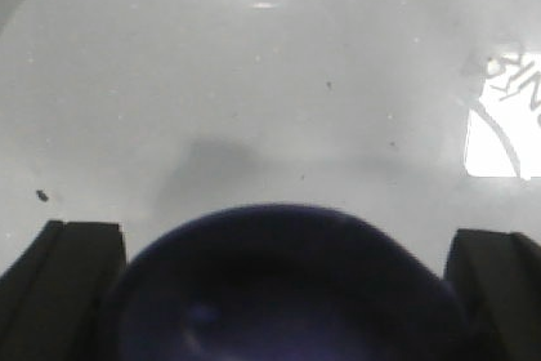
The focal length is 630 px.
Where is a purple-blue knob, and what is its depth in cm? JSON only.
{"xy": [284, 339], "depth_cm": 9.3}
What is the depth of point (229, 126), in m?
0.15
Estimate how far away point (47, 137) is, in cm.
15.2
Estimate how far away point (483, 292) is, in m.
0.09
